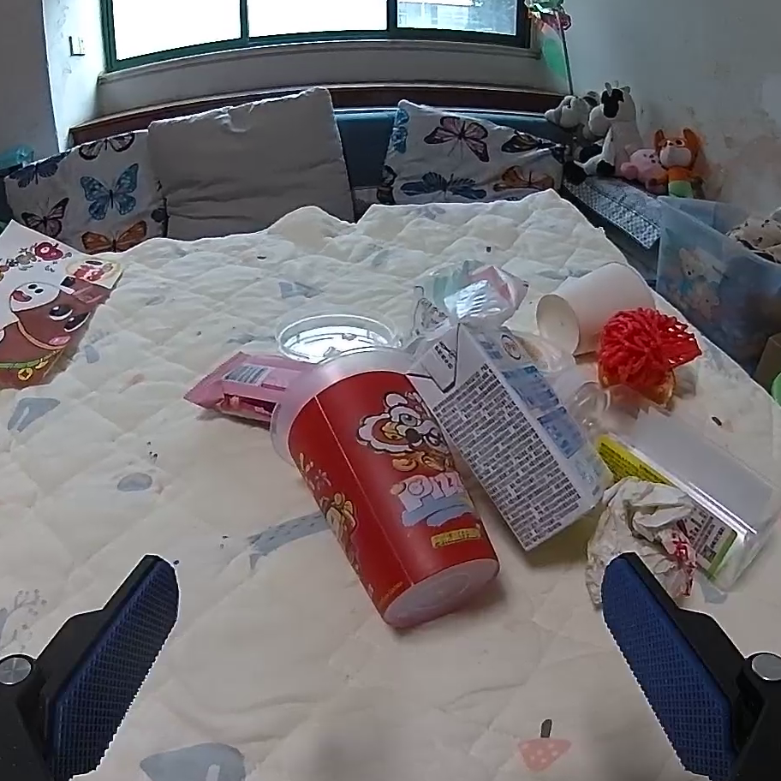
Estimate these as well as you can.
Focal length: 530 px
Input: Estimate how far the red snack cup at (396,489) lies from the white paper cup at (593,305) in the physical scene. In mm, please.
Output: Close to 253 mm.
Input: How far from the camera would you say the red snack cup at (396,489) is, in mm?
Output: Estimated at 217 mm.
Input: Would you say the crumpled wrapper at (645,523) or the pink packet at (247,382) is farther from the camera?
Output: It's the pink packet.
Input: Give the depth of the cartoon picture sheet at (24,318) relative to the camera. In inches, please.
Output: Estimated at 17.8 in.
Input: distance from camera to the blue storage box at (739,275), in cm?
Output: 91.6 cm, roughly.
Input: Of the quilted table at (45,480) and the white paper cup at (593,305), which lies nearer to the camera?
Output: Pretty sure it's the quilted table.
